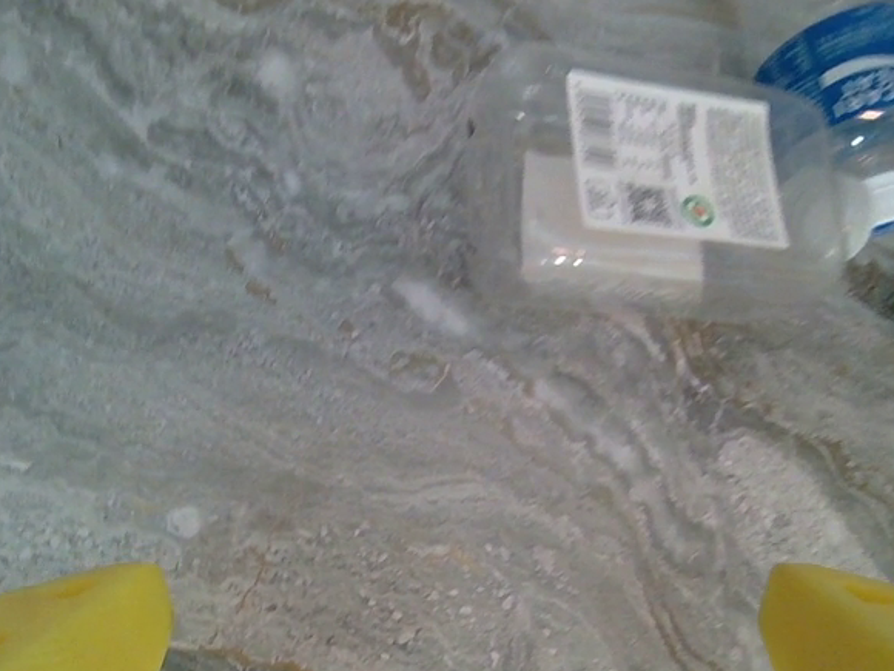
Relative to the gripper, is the white printed label on the right or the left in this photo?
Answer:
Right
Should the gripper translate right or left in the image frame to decrease separation from the Pocari Sweat bottle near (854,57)?
Answer:
Right
Down or up in the picture: which way must the Pocari Sweat bottle go to end up at the white printed label?
Answer:
Down
fingertips past the white printed label after moving the gripper 9.4 cm forward? (yes/no)
Answer:
No
